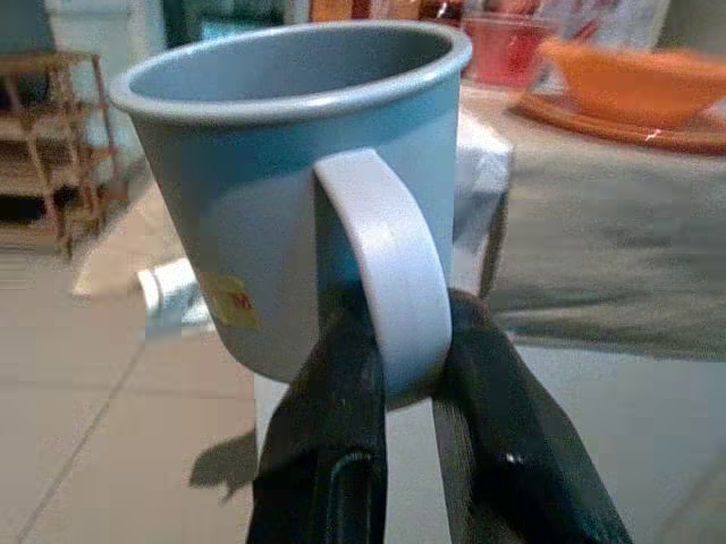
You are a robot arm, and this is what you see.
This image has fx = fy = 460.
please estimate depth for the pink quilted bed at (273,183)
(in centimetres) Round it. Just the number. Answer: Not in frame.
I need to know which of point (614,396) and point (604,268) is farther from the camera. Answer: point (614,396)
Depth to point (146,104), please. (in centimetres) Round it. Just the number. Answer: 9
